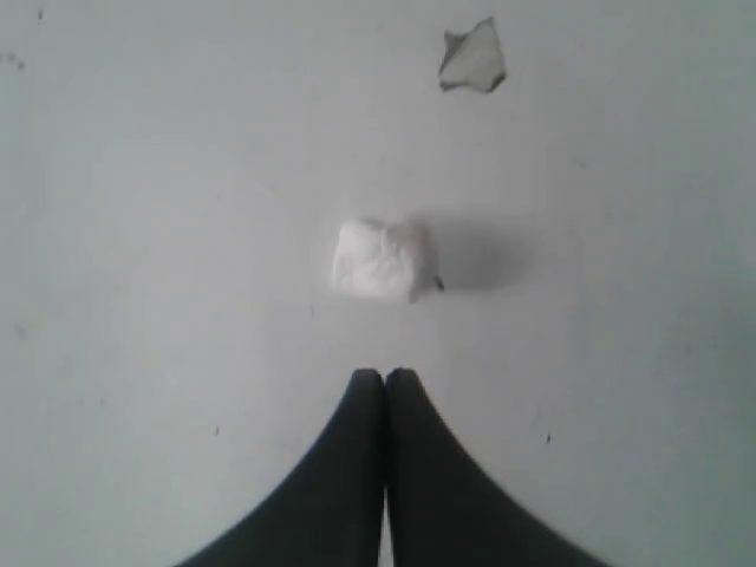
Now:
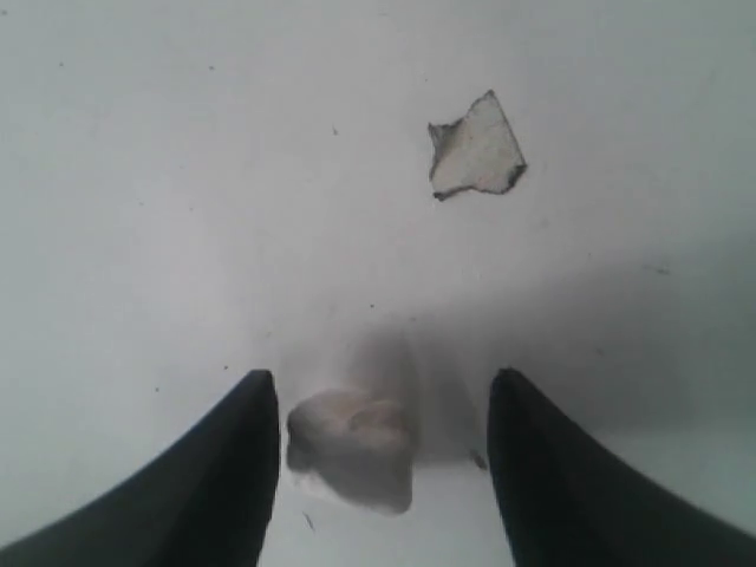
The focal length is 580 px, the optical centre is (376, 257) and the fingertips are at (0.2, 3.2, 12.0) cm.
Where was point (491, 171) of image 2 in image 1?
[482, 75]
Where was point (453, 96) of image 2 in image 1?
[463, 15]
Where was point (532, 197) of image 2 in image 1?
[507, 98]
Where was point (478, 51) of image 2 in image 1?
out of view
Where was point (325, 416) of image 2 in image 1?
[367, 229]
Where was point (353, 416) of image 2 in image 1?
[388, 230]
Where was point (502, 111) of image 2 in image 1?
[496, 33]
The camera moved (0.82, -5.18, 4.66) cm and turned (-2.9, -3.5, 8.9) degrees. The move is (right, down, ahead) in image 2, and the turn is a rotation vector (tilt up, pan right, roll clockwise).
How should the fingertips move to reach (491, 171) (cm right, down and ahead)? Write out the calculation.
In image 1: (482, 75)
Lens distortion: small
Without the rotation = (482, 75) rotated by (2.9, 3.5, -8.9) degrees = (488, 22)
Disparity in y = 22 − 171 = -149 px
Pixels from centre = 22 − 257 = -235 px
Depth = (focal length × move down − pixels from centre × move ahead) ÷ disparity = (580 × (-5.18) − (-235) × 4.66) ÷ (-149) = (-3004.4 − (-1095.1)) ÷ (-149) = -1909.3 ÷ (-149) = 12.8 cm
Right of the camera = (x − centre x) × depth ÷ focal length = (491 − 376) × 12.8 ÷ 580 = 2.5 cm
Down from the camera = (y − centre y) × depth ÷ focal length = (171 − 257) × 12.8 ÷ 580 = -1.9 cm
From the fingertips = (right, down, depth) − fingertips = (2.5, -1.9, 12.8) − (0.2, 3.2, 12.0) = (2.3, -5.1, 0.8) cm
If I closed now, would that point be between the fingertips? no
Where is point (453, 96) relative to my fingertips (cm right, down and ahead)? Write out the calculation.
In image 1: (463, 15)
Lens distortion: small
Without the rotation = (463, 15) rotated by (2.9, 3.5, -8.9) degrees = (460, -36)
Disparity in y = -36 − 96 = -132 px
Pixels from centre = -36 − 257 = -293 px
Depth = (focal length × move down − pixels from centre × move ahead) ÷ disparity = (580 × (-5.18) − (-293) × 4.66) ÷ (-132) = (-3004.4 − (-1365.38)) ÷ (-132) = -1639.02 ÷ (-132) = 12.4 cm
Right of the camera = (x − centre x) × depth ÷ focal length = (453 − 376) × 12.4 ÷ 580 = 1.6 cm
Down from the camera = (y − centre y) × depth ÷ focal length = (96 − 257) × 12.4 ÷ 580 = -3.4 cm
From the fingertips = (right, down, depth) − fingertips = (1.6, -3.4, 12.4) − (0.2, 3.2, 12.0) = (1.4, -6.6, 0.4) cm
If I closed now, would that point be between the fingertips? no
